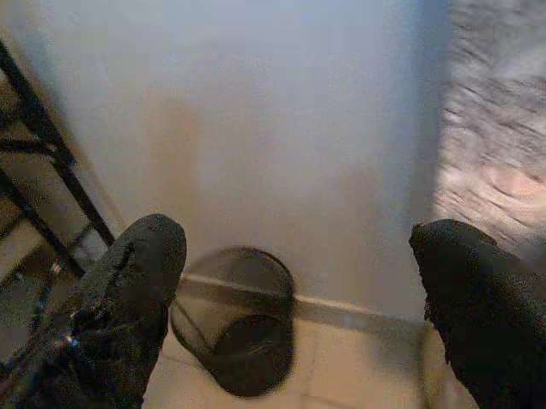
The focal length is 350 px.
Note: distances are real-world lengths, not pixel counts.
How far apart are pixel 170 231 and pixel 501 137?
9.95 inches

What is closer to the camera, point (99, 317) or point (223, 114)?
point (99, 317)

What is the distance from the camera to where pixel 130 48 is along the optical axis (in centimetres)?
55.6

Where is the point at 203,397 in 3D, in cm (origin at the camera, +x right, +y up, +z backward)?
(-16.5, -45.7, -82.5)

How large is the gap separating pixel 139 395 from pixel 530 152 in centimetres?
28.3

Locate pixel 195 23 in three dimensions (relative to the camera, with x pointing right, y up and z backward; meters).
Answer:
(-0.112, 0.262, -0.498)

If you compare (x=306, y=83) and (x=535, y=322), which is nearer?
(x=535, y=322)

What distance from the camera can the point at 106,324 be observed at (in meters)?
0.061

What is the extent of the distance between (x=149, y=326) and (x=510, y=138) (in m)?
0.271

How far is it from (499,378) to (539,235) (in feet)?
0.838

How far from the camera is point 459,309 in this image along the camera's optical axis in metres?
0.080

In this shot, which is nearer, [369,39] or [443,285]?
[443,285]

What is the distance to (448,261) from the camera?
0.278ft

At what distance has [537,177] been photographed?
0.249 m

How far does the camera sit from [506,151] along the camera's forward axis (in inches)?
9.85

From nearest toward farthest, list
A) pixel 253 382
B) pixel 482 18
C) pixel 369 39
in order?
pixel 482 18, pixel 369 39, pixel 253 382

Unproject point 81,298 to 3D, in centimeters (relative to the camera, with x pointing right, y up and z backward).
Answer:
(-3.4, -1.7, -6.2)

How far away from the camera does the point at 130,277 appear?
0.070m

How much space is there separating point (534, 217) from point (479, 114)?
9.0cm

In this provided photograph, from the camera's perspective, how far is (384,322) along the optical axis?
2.707ft

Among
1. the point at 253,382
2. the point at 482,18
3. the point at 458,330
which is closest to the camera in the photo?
the point at 458,330

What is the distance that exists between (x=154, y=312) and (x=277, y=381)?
0.836 meters

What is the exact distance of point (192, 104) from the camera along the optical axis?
1.931ft
